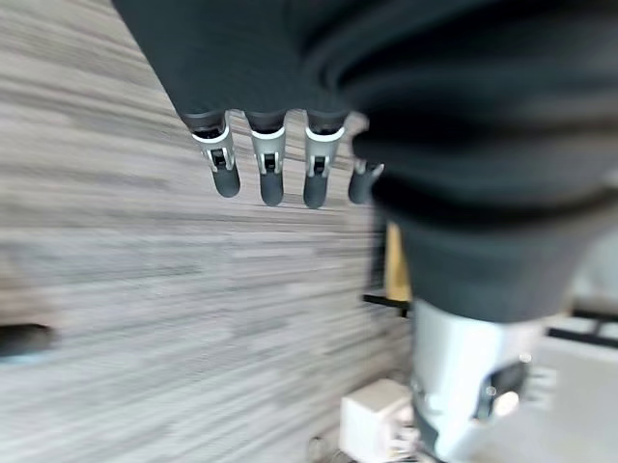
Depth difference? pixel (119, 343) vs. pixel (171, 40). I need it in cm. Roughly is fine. 51 centimeters
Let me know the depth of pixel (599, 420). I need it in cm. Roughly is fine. 122 centimeters
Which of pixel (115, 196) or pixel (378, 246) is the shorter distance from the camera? pixel (115, 196)
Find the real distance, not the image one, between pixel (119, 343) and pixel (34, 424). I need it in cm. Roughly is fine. 17 centimeters
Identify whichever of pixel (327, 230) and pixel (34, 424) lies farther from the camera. pixel (327, 230)
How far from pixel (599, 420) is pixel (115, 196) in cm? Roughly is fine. 186 centimeters
